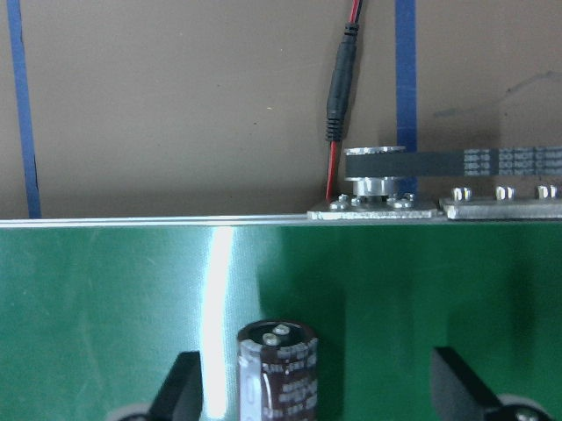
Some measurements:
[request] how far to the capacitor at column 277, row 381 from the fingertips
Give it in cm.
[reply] Around 1.9 centimetres, I'd say.
